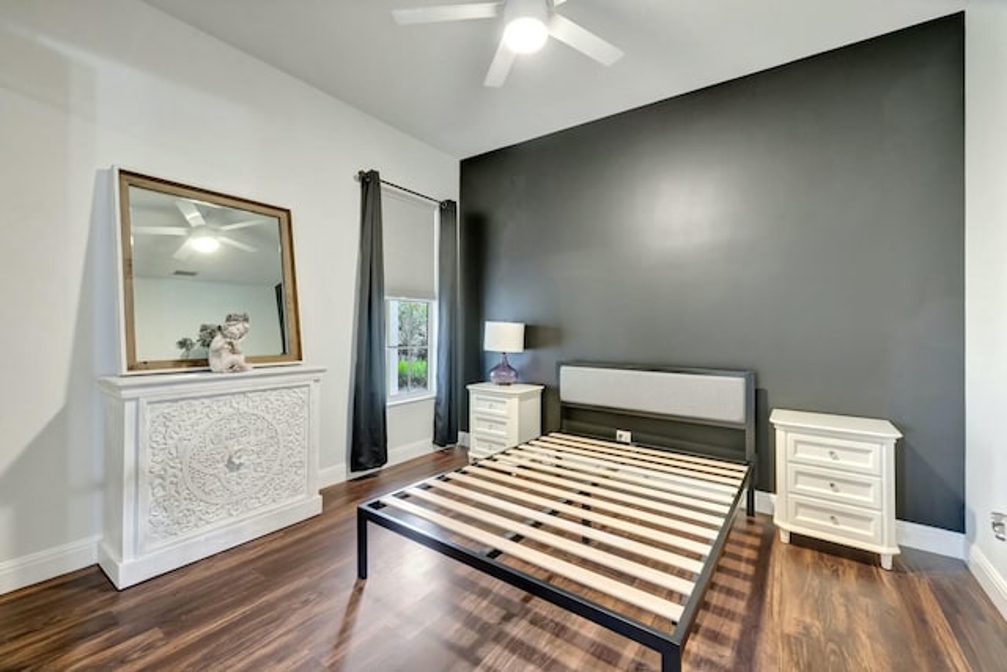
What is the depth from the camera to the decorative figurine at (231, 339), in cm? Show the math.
Opposite edges: (230, 314), (230, 372)
Actual span across the line of sight ≈ 32.7 cm
Span in pixels = 372 - 314 = 58 px
Focal length ≈ 430 px
Distance from the camera = focal length × actual span / span in pixels = 430 × 32.7 / 58 = 242.4 cm
